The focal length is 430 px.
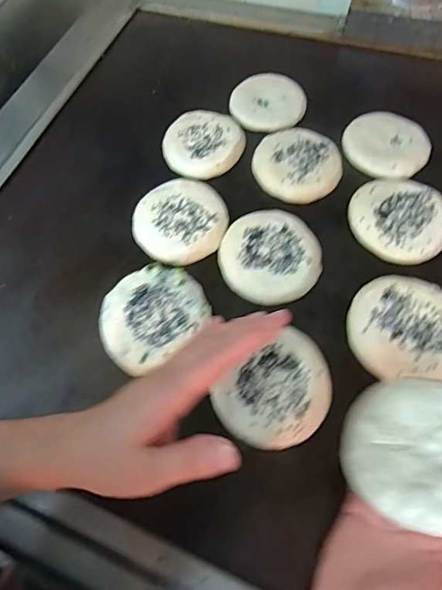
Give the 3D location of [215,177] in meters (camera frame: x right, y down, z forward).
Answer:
(-0.009, -0.170, 0.602)

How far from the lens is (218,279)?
53.0 cm

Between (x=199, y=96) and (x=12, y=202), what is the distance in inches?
12.84

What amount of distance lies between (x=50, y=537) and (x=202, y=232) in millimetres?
345

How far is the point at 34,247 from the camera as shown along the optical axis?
1.833ft

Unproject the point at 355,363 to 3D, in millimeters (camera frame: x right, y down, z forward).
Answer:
(140, 67, 495)

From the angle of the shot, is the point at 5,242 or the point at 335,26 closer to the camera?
the point at 5,242

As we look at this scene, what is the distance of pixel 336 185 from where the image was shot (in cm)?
58.4

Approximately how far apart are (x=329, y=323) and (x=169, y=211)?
237mm

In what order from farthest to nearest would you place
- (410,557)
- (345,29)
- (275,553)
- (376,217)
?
(345,29) > (376,217) > (275,553) > (410,557)

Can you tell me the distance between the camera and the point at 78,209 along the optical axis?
576 mm

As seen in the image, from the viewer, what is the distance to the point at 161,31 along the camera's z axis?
2.453 feet

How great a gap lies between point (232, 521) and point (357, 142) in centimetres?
49.2

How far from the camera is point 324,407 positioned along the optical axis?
1.533ft

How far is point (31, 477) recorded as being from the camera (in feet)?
0.989

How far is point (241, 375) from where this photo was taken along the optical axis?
1.538 ft

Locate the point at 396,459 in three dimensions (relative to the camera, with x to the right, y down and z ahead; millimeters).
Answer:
(121, 110, 341)

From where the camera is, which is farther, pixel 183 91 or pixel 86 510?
pixel 183 91

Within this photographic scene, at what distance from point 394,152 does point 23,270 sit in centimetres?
52.7

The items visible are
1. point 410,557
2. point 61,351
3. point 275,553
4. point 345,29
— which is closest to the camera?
point 410,557

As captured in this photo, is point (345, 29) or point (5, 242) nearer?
point (5, 242)

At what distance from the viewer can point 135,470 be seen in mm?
275

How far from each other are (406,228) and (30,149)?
1.774 ft
